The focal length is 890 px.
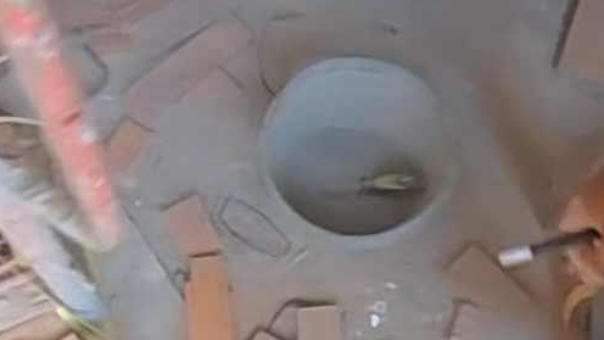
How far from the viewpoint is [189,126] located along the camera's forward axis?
1361mm

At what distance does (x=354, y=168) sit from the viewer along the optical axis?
4.245 ft

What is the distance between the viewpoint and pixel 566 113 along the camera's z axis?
1393mm

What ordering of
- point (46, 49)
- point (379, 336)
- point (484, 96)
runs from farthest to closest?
point (484, 96), point (379, 336), point (46, 49)

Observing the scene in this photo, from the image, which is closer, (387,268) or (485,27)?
(387,268)

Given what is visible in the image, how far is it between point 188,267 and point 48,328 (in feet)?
0.72

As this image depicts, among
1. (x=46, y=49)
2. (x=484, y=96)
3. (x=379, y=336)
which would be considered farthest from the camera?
(x=484, y=96)

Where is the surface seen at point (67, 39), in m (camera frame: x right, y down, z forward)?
(-0.358, -0.198, 1.361)

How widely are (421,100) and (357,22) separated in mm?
244

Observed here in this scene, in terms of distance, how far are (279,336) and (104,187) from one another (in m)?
0.78

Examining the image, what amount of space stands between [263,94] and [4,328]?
52.2 cm

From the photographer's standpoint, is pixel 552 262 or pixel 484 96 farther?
pixel 484 96

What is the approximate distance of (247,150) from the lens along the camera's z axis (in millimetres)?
1356

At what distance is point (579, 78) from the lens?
1428mm

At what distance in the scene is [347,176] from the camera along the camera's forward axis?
1.29m

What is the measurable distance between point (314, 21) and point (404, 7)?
5.86 inches

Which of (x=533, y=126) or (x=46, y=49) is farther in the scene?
(x=533, y=126)

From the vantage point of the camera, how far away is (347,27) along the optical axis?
146.7 cm

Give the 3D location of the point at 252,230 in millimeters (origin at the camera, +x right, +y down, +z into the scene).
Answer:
(-74, 91, 1327)

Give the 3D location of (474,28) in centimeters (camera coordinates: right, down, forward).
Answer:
(27.9, -22.8, 146.5)

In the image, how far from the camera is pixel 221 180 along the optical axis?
53.23 inches

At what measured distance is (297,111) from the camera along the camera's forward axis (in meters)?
1.25

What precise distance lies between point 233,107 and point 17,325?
0.46 meters
